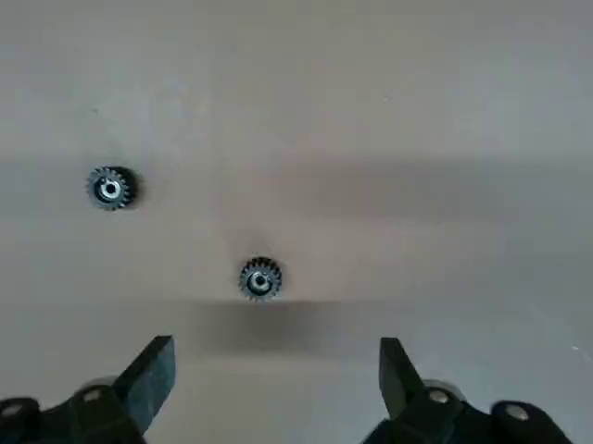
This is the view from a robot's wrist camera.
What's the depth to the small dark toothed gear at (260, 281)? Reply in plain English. Its depth is about 0.186 m.
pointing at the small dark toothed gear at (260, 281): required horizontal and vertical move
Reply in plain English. Move 0.012 m to the left and 0.018 m up.
